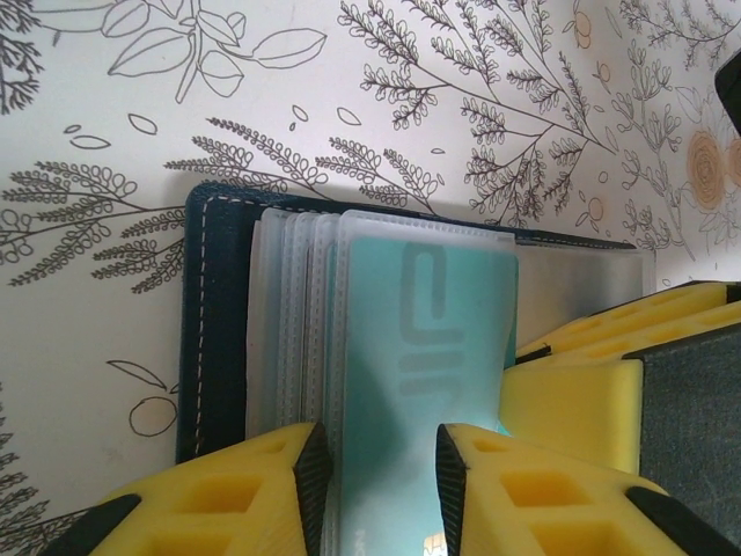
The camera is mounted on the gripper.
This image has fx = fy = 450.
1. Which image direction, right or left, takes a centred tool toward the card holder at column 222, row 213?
left
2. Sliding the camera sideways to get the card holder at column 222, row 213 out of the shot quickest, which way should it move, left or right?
right
